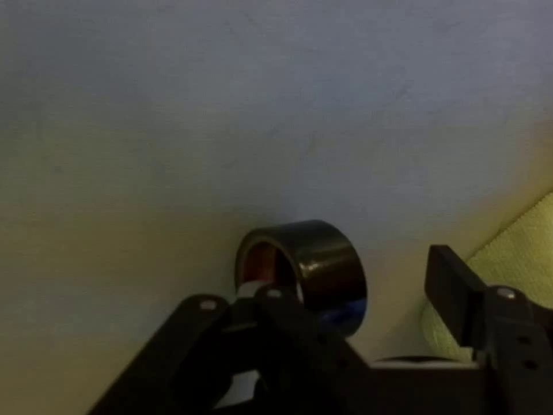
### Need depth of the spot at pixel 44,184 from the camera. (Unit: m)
about 0.143 m

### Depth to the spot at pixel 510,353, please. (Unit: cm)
about 8.9 cm

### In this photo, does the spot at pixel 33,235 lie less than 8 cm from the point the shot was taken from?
nope

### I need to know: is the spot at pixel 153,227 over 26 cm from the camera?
nope

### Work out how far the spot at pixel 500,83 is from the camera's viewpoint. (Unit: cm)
about 18.8 cm

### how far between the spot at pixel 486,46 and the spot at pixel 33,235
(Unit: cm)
about 19.2 cm

